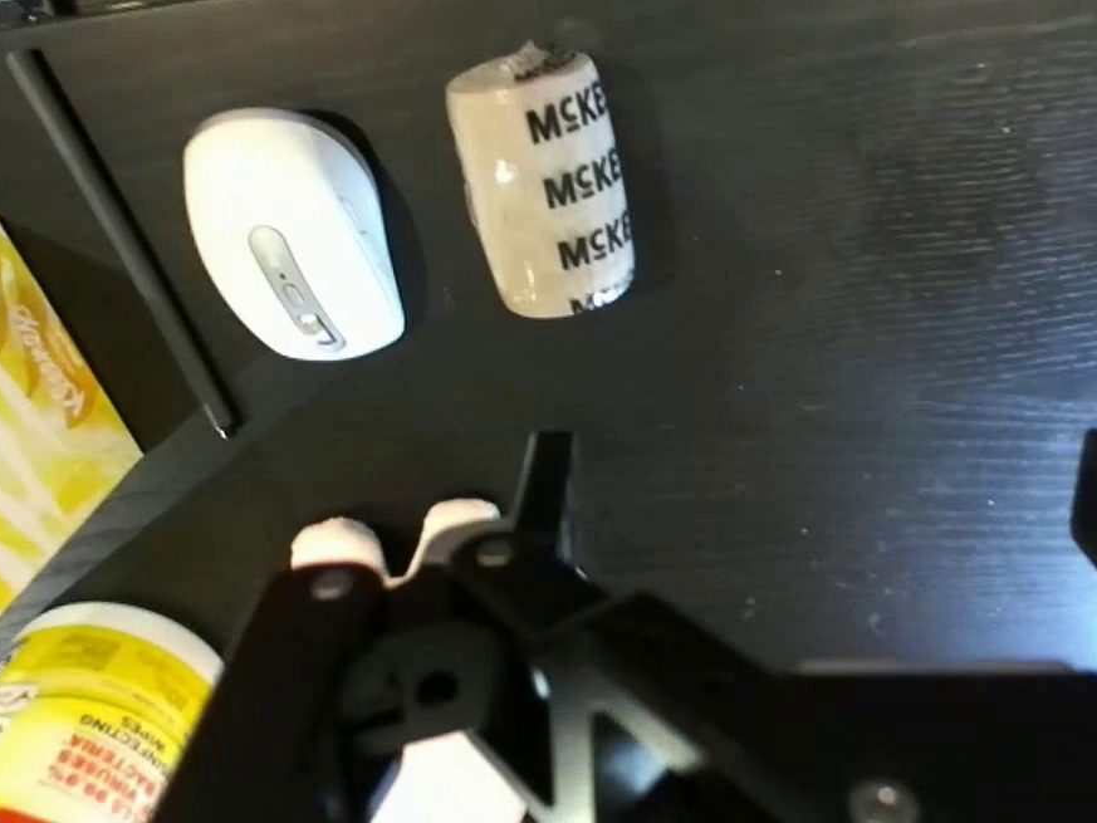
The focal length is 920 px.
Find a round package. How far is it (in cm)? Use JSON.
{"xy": [529, 111], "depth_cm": 27.8}
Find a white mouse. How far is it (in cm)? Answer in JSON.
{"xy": [283, 199], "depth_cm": 30.8}
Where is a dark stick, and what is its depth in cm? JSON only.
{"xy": [32, 73], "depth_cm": 31.6}
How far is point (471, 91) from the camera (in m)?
0.28
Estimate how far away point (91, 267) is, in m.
0.35
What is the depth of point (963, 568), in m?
0.42
